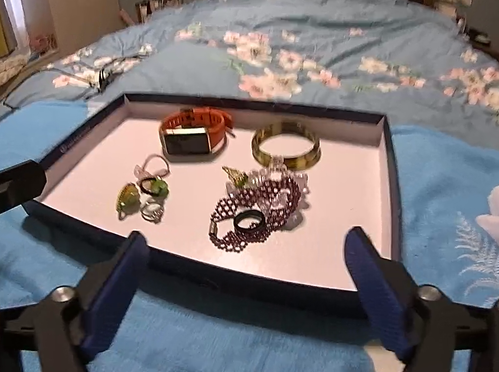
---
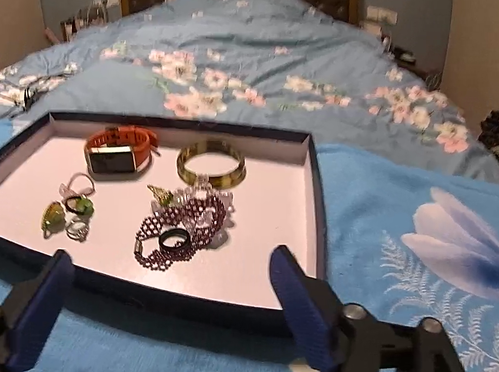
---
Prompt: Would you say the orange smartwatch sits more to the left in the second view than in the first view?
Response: yes

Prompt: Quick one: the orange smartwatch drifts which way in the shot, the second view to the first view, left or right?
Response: right

